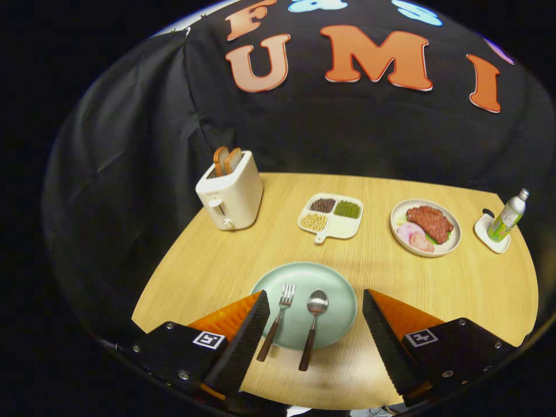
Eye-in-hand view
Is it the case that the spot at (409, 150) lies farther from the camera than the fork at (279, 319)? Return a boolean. True
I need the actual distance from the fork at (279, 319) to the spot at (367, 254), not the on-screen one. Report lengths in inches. Approx. 10.0 inches
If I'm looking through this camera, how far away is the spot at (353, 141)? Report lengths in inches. Approx. 24.4 inches
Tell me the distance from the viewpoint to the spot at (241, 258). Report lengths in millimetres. Approx. 468 millimetres
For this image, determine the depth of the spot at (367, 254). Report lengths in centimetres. Approx. 38.6 centimetres
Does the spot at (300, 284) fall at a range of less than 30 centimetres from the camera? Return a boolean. False
